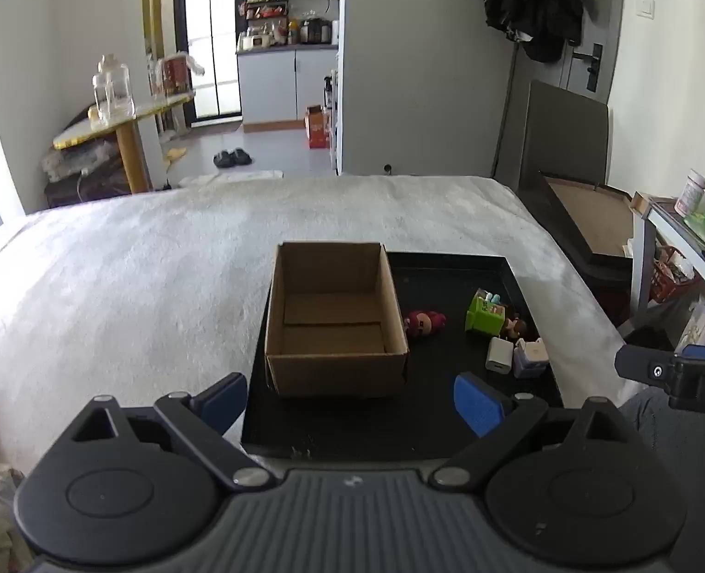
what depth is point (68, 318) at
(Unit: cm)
around 49.5 centimetres
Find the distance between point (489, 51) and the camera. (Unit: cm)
around 138.6 centimetres
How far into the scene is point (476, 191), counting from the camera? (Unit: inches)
around 33.8 inches
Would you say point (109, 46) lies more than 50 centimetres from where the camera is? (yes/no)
yes
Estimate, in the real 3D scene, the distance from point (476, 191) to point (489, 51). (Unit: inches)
around 46.3 inches
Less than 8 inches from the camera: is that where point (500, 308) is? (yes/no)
no
